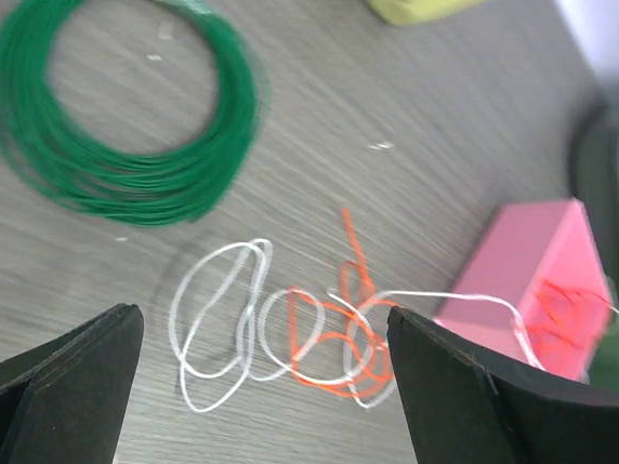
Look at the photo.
Operator: fingertips—the pink box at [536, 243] distance? Tell me briefly.
Robot: Estimated at 34.0 centimeters.
